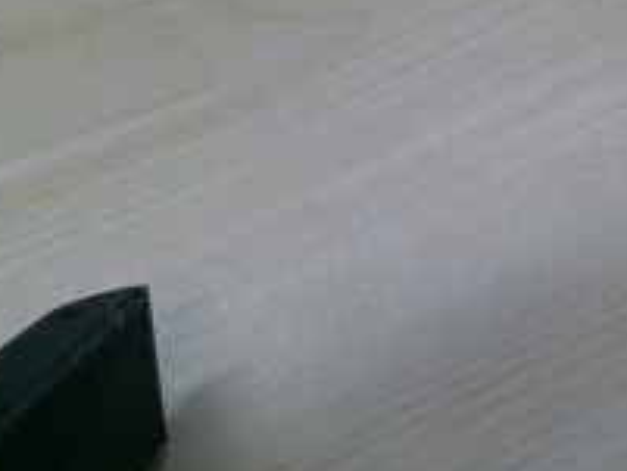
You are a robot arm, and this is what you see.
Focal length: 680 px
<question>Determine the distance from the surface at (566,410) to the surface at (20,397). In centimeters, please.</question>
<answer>Around 7.1 cm, point to point.</answer>
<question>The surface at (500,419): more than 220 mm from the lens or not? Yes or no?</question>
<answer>no</answer>
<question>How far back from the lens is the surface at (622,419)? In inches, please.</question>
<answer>The camera is 3.6 in from the surface at (622,419).</answer>
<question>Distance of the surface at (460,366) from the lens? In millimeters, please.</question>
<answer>100 mm, roughly.</answer>
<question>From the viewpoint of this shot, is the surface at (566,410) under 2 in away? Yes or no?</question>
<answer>no</answer>
